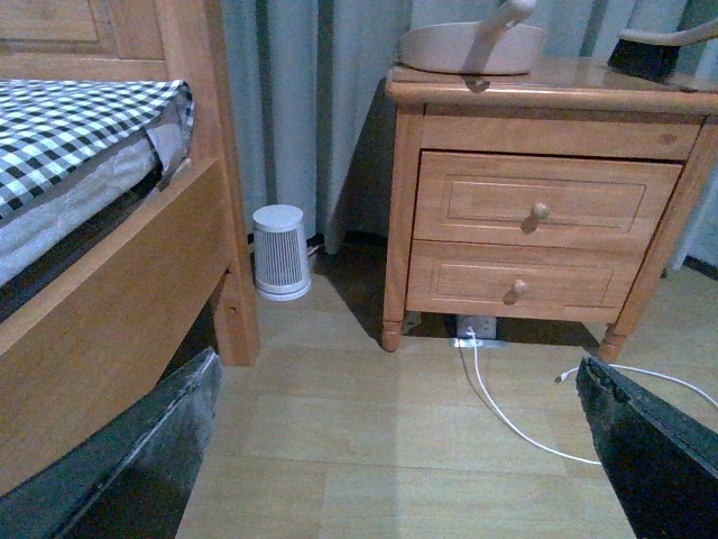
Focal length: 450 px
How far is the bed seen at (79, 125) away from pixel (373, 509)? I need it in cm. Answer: Straight line: 57.6 cm.
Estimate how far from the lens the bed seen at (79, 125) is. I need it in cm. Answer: The depth is 38.8 cm.
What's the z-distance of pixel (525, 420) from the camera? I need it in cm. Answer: Roughly 74.6 cm.
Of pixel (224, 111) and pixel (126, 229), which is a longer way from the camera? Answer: Pixel (224, 111) is more distant.
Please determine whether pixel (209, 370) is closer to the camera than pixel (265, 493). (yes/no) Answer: yes
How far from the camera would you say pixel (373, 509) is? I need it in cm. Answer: 61.9 cm, roughly.
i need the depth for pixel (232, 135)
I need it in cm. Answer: About 67.2 cm.
